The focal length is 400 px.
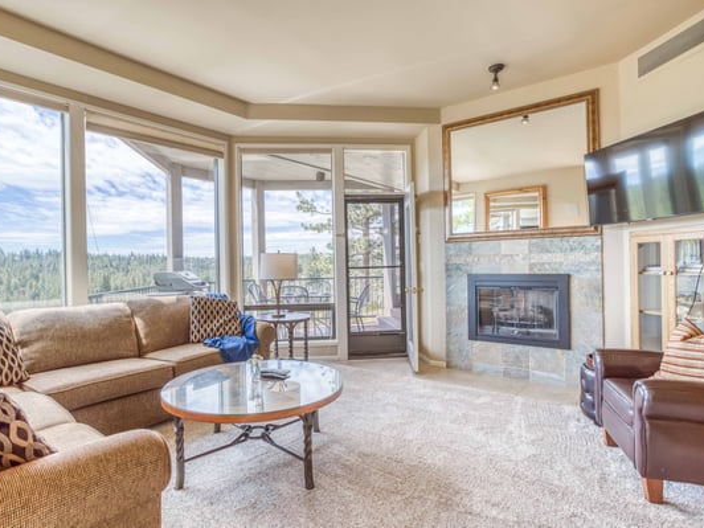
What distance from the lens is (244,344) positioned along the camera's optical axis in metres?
3.35

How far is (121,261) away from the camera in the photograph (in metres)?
3.60

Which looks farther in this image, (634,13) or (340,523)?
(634,13)

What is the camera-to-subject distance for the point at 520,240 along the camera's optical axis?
3.93 m

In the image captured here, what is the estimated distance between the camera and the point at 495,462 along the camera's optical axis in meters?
2.31

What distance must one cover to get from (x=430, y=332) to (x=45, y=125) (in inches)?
162

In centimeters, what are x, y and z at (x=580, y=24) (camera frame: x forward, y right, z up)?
(285, 160, 168)

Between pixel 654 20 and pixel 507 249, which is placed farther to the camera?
pixel 507 249

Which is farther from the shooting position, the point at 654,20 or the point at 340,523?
the point at 654,20

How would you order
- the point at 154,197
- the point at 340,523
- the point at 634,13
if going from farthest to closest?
1. the point at 154,197
2. the point at 634,13
3. the point at 340,523

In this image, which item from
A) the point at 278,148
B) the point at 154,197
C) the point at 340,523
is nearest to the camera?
the point at 340,523

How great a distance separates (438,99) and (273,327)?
2839 millimetres

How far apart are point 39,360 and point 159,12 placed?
8.03 ft

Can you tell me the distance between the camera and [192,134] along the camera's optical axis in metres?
4.13

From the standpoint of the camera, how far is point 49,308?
287 centimetres

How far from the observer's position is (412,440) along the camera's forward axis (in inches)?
101

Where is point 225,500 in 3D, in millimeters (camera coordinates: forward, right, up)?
(1921, -624, -1166)

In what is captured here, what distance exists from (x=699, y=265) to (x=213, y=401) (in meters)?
3.24

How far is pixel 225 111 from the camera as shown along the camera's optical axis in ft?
12.6

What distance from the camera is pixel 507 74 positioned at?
3.61 metres

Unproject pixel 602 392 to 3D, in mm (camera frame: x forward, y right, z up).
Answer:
(2477, 1525, -784)

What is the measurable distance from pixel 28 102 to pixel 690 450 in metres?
4.69

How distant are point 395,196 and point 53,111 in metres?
3.45
